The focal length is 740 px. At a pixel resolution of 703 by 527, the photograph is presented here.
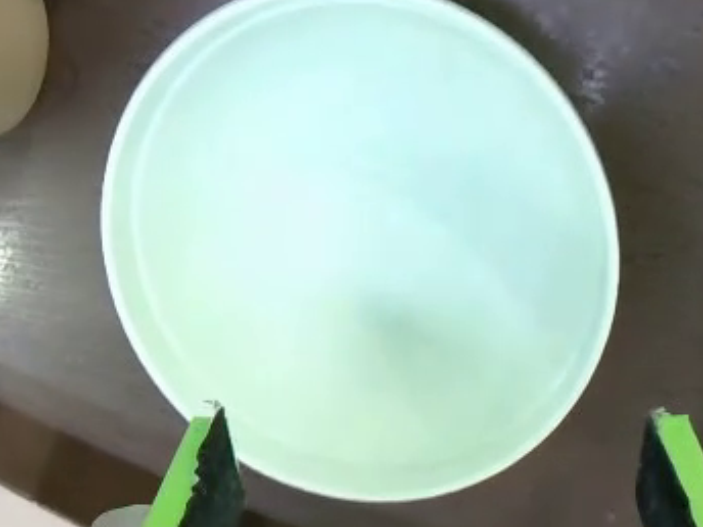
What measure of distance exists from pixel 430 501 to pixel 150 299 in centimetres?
11.5

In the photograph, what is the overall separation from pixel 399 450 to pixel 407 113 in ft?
0.267

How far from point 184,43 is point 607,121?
106 mm

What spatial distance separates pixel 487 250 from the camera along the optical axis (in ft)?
0.599

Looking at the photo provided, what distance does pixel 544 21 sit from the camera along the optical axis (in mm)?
175

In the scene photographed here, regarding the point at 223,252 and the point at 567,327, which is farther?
the point at 223,252

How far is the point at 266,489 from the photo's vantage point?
0.253 meters

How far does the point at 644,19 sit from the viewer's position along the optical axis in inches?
6.58

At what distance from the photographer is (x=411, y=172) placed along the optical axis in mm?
183

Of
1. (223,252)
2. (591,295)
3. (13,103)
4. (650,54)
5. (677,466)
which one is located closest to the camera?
(677,466)

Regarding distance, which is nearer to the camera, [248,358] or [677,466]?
[677,466]

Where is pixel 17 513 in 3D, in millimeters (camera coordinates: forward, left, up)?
(310, 157, -117)

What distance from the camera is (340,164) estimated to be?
18.7 cm

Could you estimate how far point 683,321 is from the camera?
190 mm

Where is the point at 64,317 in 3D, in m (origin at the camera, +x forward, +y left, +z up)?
(0.250, 0.102, -0.020)

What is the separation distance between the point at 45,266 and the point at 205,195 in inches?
3.78

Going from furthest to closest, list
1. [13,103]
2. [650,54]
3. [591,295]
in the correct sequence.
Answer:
[13,103] → [650,54] → [591,295]

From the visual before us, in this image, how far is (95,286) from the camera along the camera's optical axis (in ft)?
0.795

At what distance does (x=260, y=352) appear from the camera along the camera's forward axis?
191 mm

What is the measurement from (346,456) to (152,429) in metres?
0.105

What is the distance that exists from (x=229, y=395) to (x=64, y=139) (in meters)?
0.106

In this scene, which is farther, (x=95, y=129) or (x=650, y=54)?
(x=95, y=129)

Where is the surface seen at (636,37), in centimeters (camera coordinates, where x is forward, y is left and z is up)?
(17.0, -7.1, 5.6)
